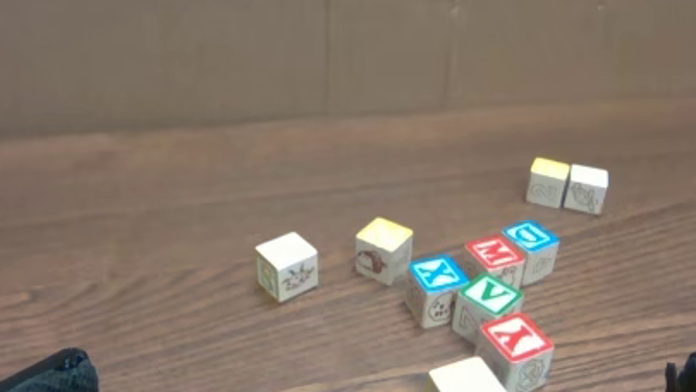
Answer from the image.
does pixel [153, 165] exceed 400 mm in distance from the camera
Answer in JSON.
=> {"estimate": true}
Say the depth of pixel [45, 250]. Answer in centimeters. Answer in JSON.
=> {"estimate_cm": 41.1}
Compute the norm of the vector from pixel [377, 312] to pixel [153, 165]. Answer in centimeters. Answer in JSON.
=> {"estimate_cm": 27.8}
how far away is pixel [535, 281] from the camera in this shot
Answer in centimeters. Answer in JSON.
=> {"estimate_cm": 38.6}
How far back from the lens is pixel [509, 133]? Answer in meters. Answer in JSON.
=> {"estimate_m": 0.606}
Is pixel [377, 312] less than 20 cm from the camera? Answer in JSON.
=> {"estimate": false}
